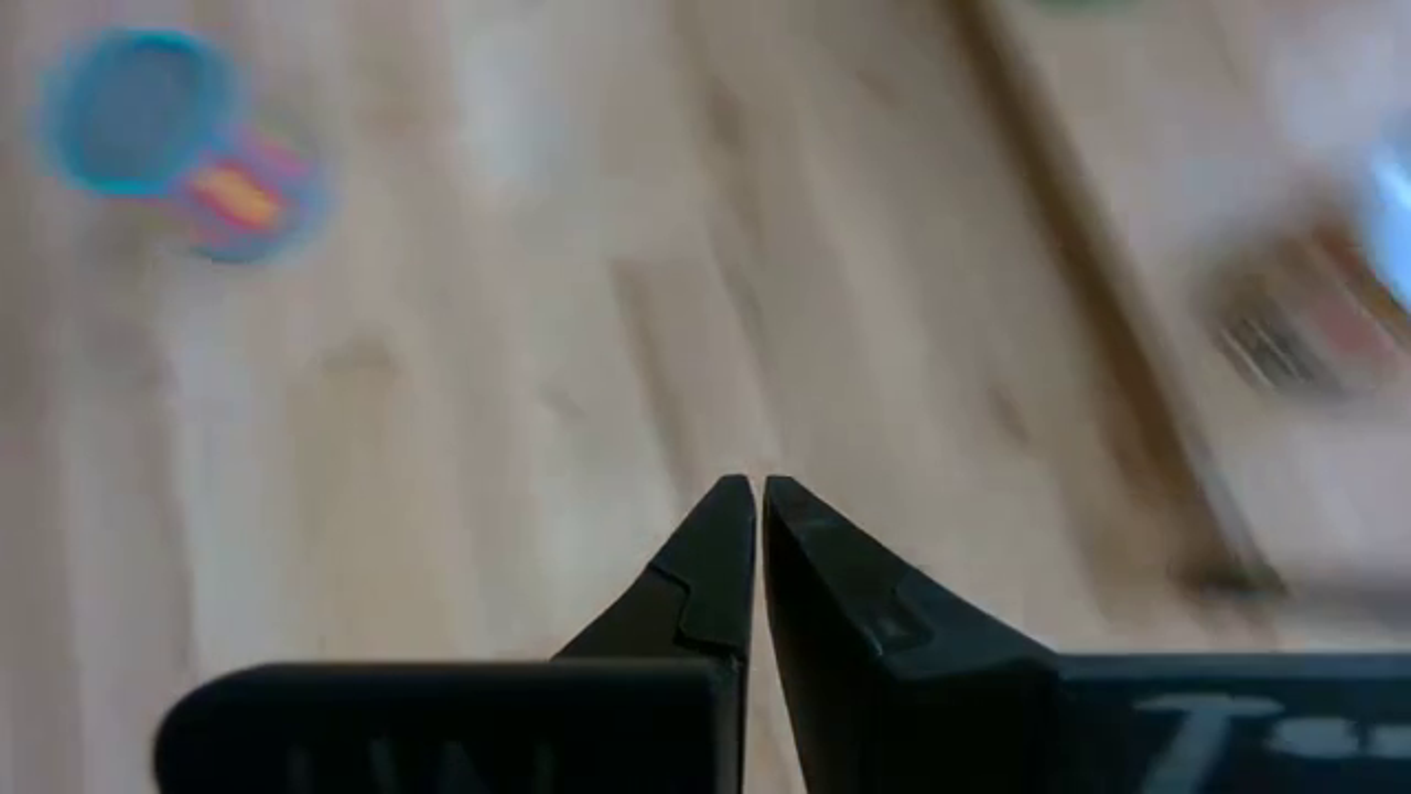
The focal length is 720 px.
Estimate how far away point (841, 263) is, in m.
0.282
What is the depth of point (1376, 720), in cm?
3.5
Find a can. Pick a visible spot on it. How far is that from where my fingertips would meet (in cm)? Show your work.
Where the fingertips would meet: at (770, 519), depth ≈ 10.9 cm
Can: at (164, 140), depth ≈ 24.9 cm
Ahead = object depth − fingertip depth = 24.9 − 10.9 = 14.0 cm
Right of the fingertips ≈ -19.8 cm
Down from the fingertips ≈ -10.8 cm
Distance = √(ahead² + right² + down²) = √(14.0² + (-19.8)² + (-10.8)²) = 26.5 cm
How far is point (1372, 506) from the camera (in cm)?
21.5
